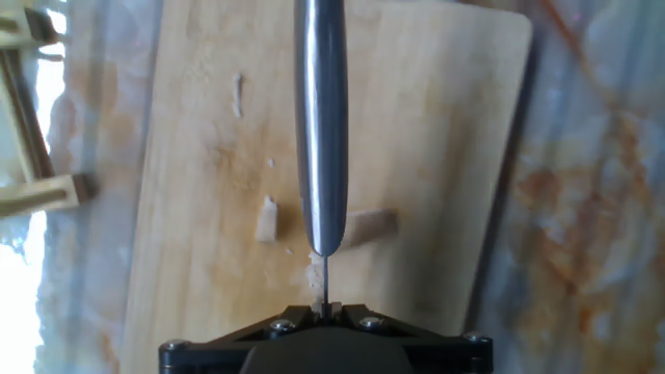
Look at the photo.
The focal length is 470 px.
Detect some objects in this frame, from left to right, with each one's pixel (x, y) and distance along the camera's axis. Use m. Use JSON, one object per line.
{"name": "wooden frame", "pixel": [42, 189], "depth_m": 0.317}
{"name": "small beige food piece", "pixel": [237, 108], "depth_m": 0.308}
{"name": "small beige food piece", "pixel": [267, 219], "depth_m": 0.304}
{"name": "wooden cutting board", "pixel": [433, 87], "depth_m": 0.306}

